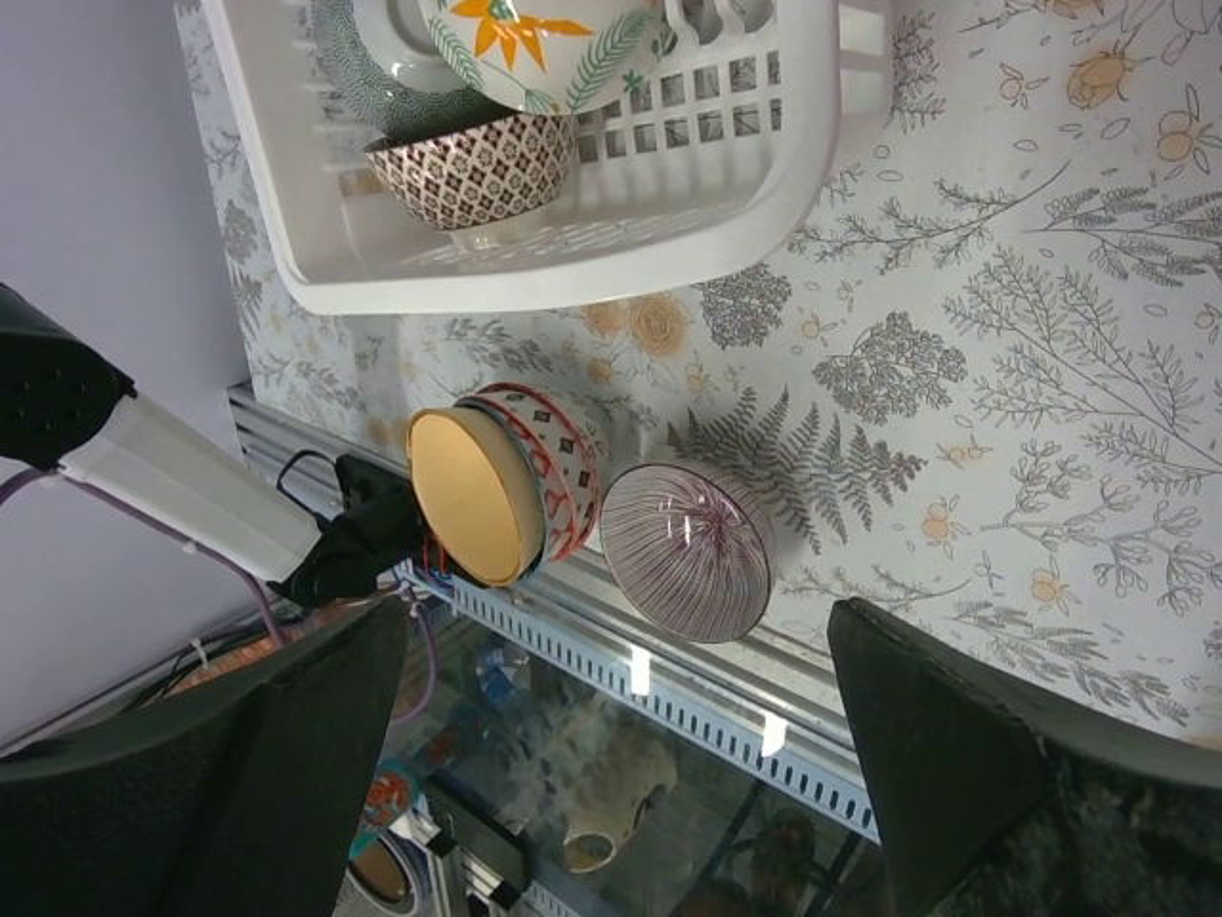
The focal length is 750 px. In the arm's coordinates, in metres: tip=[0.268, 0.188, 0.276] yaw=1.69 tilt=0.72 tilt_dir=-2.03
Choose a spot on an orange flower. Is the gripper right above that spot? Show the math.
Orange flower: at (516, 33)
Spot straight below the gripper: (970, 278)
Gap right in the image ≈ -0.167 m
Gap up in the image ≈ 0.099 m
Image right, in the arm's axes = (cos(yaw), sin(yaw)) = (cos(1.69), sin(1.69)) = (-0.119, 0.993)
Image up, in the arm's axes = (-sin(yaw), cos(yaw)) = (-0.993, -0.119)
Move = gap right × image right + gap up × image up = -0.167 × (-0.119, 0.993) + 0.099 × (-0.993, -0.119) = (-0.078, -0.178) m
Goal = tip + move = (0.268, 0.188) + (-0.078, -0.178) = (0.190, 0.010) m
Length of the move = √((-0.078)² + (-0.178)²) = 0.194 m
Lined up (within 0.02 m)? 0.194 ≥ 0.02, so no
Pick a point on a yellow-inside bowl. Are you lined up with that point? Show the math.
Yellow-inside bowl: at (472, 478)
Spot straight below the gripper: (970, 278)
Gap right in the image ≈ -0.218 m
Gap up in the image ≈ -0.123 m
Image right, in the arm's axes = (cos(yaw), sin(yaw)) = (cos(1.69), sin(1.69)) = (-0.119, 0.993)
Image up, in the arm's axes = (-sin(yaw), cos(yaw)) = (-0.993, -0.119)
Move = gap right × image right + gap up × image up = -0.218 × (-0.119, 0.993) + (-0.123) × (-0.993, -0.119) = (0.148, -0.202) m
Goal = tip + move = (0.268, 0.188) + (0.148, -0.202) = (0.416, -0.014) m
Length of the move = √(0.148² + (-0.202)²) = 0.250 m
Lined up (within 0.02 m)? 0.250 ≥ 0.02, so no
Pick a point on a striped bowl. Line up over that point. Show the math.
Striped bowl: at (684, 533)
Spot straight below the gripper: (970, 278)
Gap right in the image ≈ -0.132 m
Gap up in the image ≈ -0.179 m
Image right, in the arm's axes = (cos(yaw), sin(yaw)) = (cos(1.69), sin(1.69)) = (-0.119, 0.993)
Image up, in the arm's axes = (-sin(yaw), cos(yaw)) = (-0.993, -0.119)
Move = gap right × image right + gap up × image up = -0.132 × (-0.119, 0.993) + (-0.179) × (-0.993, -0.119) = (0.193, -0.110) m
Goal = tip + move = (0.268, 0.188) + (0.193, -0.110) = (0.461, 0.078) m
Length of the move = √(0.193² + (-0.110)²) = 0.222 m
Lined up before the move (within 0.02 m)? 0.222 ≥ 0.02, so no
